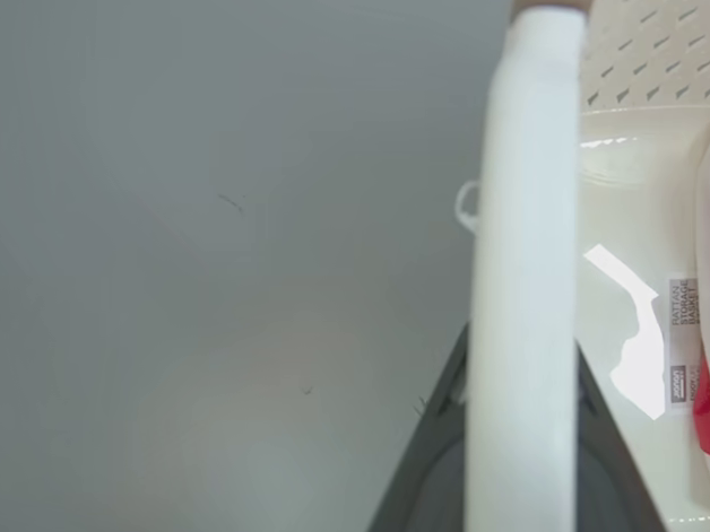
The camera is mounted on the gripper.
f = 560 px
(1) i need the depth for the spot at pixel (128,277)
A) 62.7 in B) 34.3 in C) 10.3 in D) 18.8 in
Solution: C
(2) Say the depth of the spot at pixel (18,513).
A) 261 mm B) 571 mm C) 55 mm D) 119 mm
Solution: A
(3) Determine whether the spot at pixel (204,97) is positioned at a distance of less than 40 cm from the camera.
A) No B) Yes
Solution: B
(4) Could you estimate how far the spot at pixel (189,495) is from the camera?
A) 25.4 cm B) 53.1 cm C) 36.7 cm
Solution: A
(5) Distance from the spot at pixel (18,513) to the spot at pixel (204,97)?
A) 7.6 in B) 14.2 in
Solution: A
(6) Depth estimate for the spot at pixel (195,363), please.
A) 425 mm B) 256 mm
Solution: B
